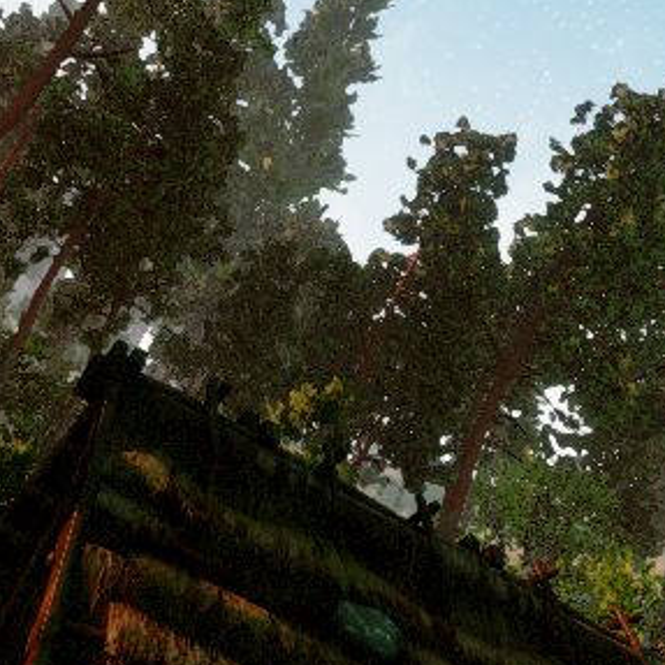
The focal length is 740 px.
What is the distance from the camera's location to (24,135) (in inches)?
2205

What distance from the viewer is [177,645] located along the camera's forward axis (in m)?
7.48

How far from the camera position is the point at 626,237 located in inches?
1909

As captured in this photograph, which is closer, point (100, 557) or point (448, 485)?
point (100, 557)

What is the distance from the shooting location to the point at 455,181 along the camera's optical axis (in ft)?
177

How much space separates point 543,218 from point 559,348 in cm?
1230

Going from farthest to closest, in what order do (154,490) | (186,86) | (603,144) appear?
1. (603,144)
2. (186,86)
3. (154,490)

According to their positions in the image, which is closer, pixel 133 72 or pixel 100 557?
pixel 100 557

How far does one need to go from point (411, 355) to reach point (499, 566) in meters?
34.3

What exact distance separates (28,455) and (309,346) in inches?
1337

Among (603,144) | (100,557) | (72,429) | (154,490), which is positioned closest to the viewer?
(100,557)

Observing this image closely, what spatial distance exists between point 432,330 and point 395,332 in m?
3.49

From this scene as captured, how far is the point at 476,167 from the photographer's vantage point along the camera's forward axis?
53.1 meters

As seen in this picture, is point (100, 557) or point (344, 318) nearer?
point (100, 557)

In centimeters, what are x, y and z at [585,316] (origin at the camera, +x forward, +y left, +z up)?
(4998, -1522, 148)

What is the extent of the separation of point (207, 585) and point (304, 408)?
18.9 meters

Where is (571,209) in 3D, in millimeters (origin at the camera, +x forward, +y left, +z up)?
(50859, -15086, 8341)

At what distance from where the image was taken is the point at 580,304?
49.0m

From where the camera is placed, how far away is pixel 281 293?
5179 centimetres

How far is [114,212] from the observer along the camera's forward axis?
41313 millimetres

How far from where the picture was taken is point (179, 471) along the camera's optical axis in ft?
29.6

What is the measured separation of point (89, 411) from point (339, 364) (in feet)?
155

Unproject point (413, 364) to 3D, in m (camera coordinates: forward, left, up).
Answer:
(45.85, -4.44, -1.56)
